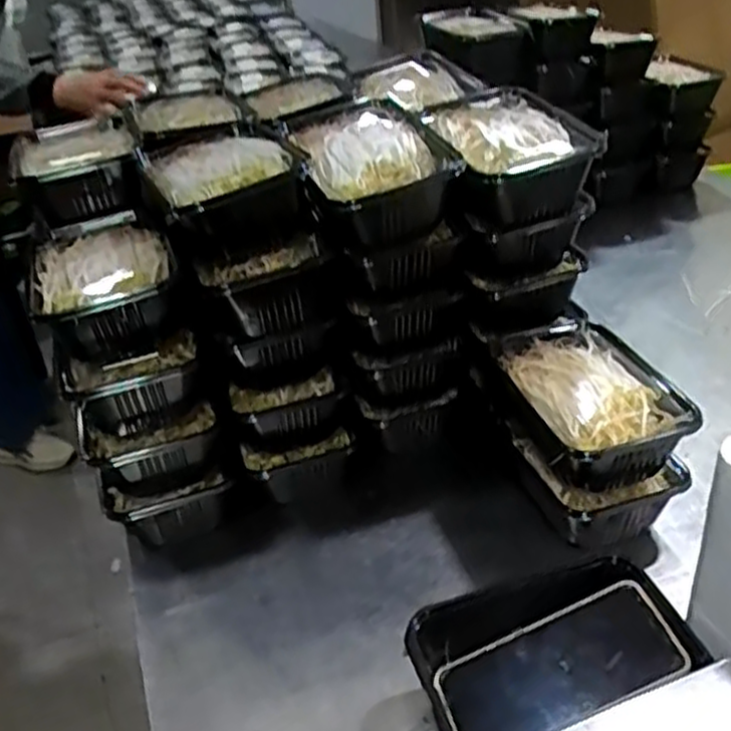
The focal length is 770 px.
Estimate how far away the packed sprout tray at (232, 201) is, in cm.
65.9
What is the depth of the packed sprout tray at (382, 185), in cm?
68.2
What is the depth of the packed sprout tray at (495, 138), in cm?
70.4
